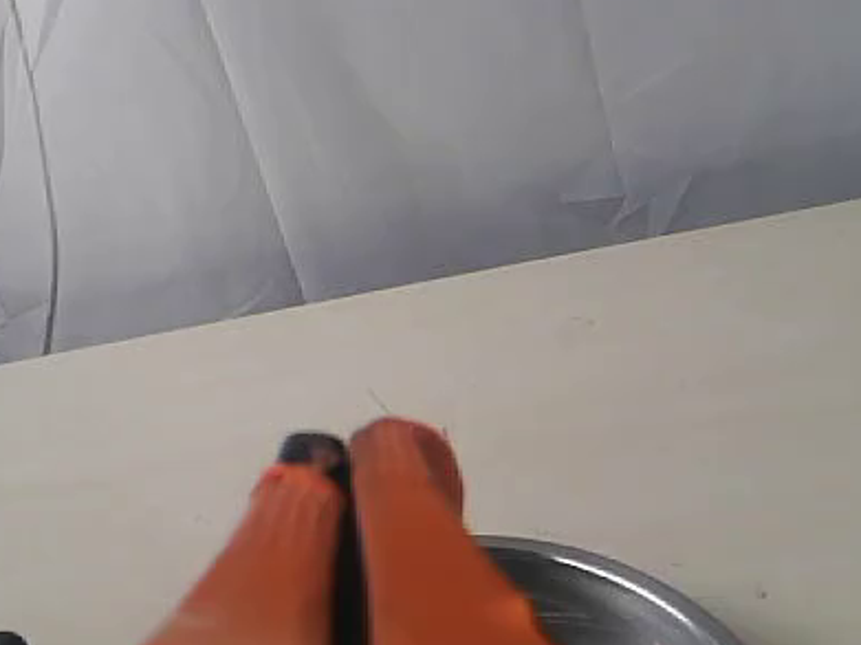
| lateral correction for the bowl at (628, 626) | Right: 9.9 cm. |
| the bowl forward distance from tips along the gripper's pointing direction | 20.7 cm. |
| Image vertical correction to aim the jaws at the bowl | Down. |
